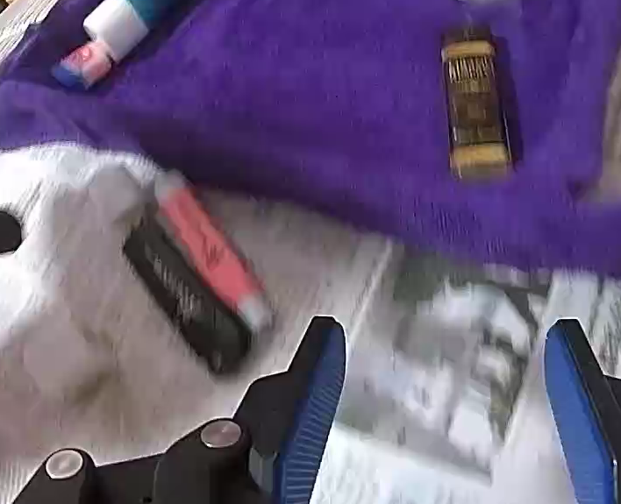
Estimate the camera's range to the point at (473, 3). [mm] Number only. 235
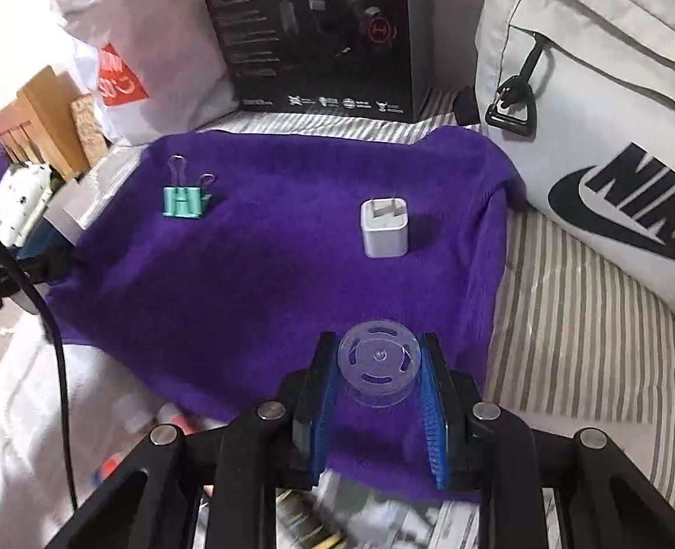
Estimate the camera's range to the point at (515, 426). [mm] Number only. 66
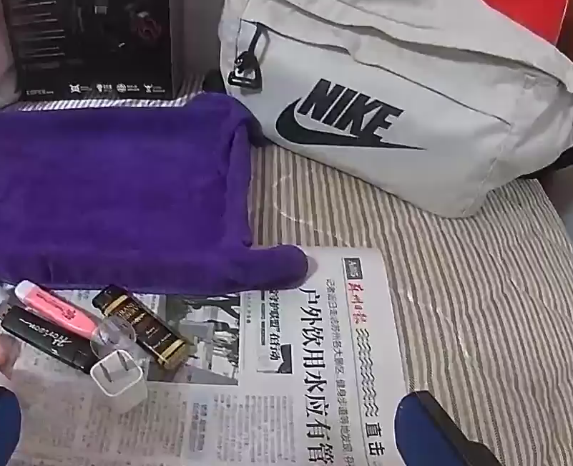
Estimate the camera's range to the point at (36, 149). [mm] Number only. 418
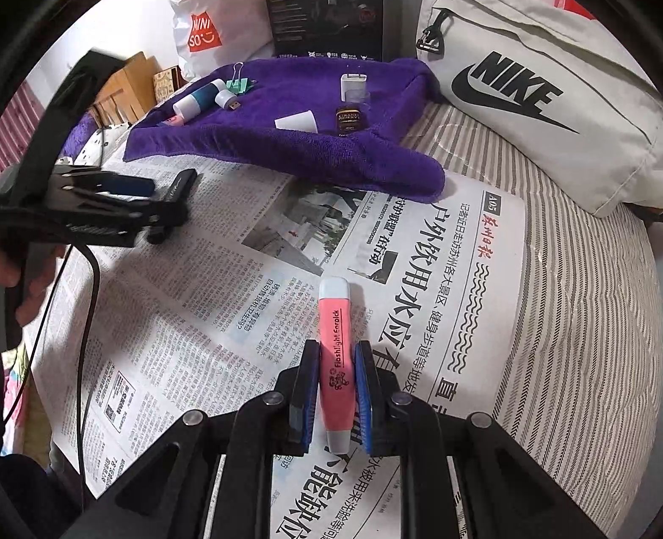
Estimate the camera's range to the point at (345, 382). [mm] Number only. 107
